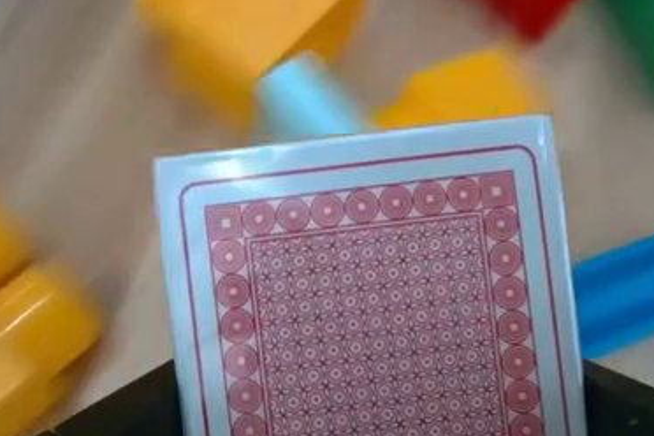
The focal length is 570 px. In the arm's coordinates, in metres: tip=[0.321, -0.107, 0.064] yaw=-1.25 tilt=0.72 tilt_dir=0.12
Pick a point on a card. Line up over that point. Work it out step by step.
Card: at (382, 361)
Where the gripper would land: (384, 385)
Error right in the image ≈ -0.005 m
Error up in the image ≈ 0.000 m
Image right, in the arm's axes = (cos(yaw), sin(yaw)) = (cos(-1.25), sin(-1.25)) = (0.315, -0.949)
Image up, in the arm's axes = (-sin(yaw), cos(yaw)) = (0.949, 0.315)
Move = error right · image right + error up · image up = -0.005 · (0.315, -0.949) + 0.000 · (0.949, 0.315) = (-0.002, 0.005) m
Target = tip + move = (0.321, -0.107) + (-0.002, 0.005) = (0.319, -0.102) m
Length of the move = √((-0.002)² + 0.005²) = 0.005 m
Already lined up (within 0.02 m)? 0.005 < 0.02, so yes
